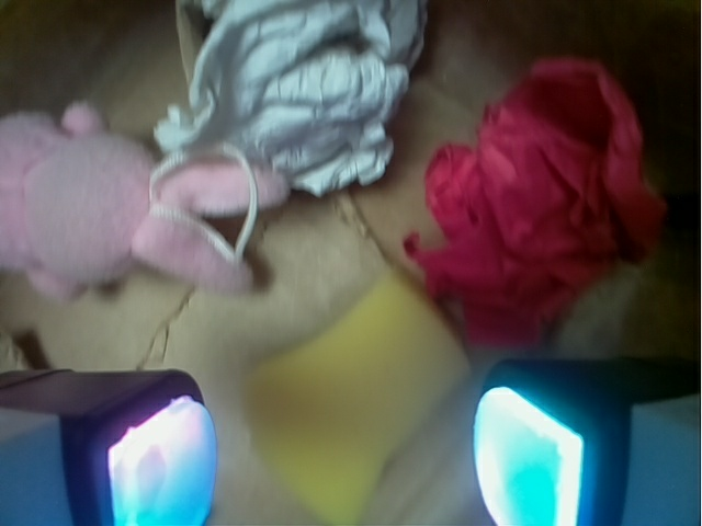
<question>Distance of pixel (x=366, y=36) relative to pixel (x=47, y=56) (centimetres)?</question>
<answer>11.2 cm</answer>
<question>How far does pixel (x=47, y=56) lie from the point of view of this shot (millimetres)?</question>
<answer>108 mm</answer>
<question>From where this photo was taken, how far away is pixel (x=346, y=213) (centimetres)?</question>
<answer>11.2 cm</answer>
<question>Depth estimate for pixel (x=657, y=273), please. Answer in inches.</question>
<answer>3.3 in</answer>
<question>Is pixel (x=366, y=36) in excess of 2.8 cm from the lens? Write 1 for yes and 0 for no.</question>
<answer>1</answer>
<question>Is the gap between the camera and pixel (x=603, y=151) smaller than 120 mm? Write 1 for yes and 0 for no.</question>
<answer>1</answer>
